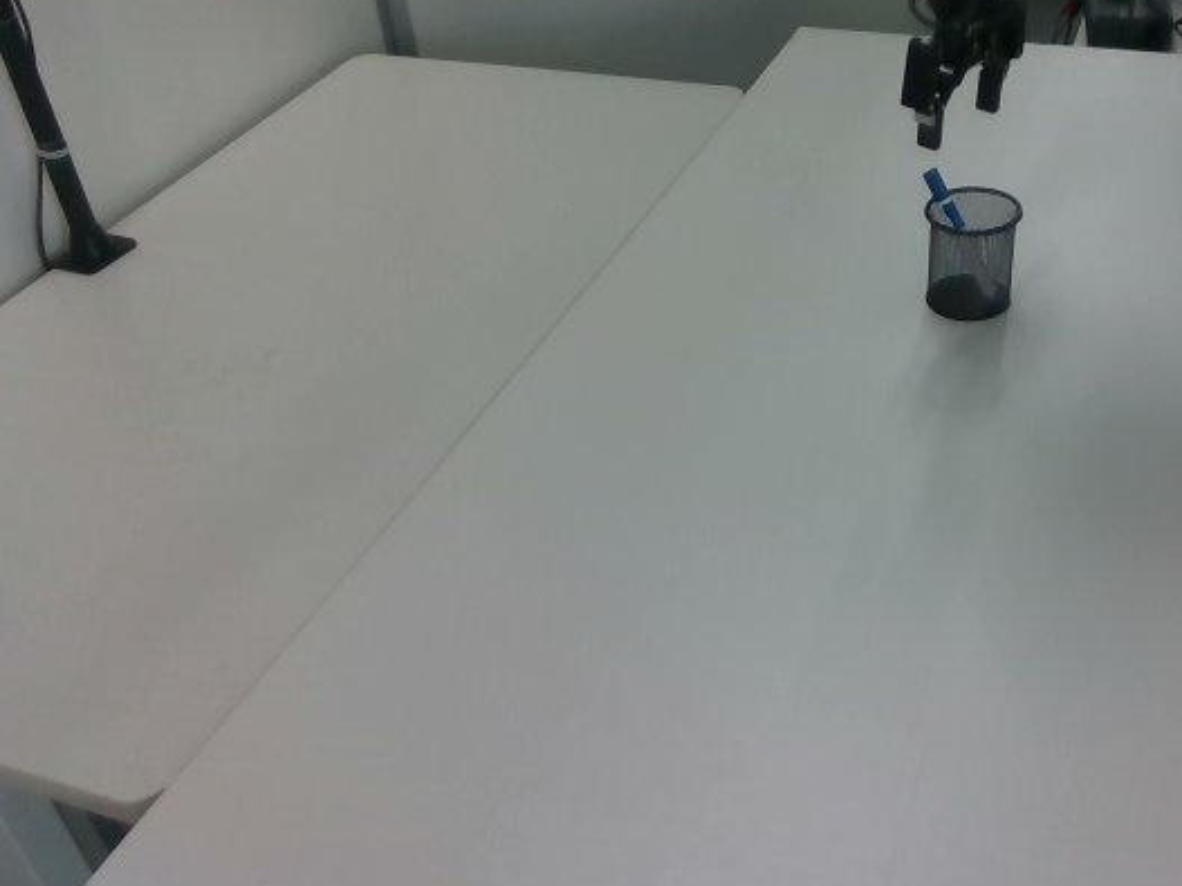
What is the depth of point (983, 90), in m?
1.26
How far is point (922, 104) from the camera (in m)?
1.16
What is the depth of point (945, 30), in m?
1.15
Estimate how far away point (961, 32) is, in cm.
115.5
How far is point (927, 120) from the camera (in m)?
1.19
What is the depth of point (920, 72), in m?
1.15
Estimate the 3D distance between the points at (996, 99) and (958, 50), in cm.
10.4
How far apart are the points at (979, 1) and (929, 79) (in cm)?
7.4
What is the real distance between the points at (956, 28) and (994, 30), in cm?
5.0
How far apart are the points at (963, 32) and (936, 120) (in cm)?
7.7
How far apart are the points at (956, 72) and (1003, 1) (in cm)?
7.0
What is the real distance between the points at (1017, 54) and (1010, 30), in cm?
2.6
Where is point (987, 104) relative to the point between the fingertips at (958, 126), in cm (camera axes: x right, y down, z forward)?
3.0, -2.5, 2.0
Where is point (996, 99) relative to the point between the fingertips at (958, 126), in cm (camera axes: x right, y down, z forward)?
3.7, -2.7, 1.1
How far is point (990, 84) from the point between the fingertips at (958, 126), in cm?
5.1
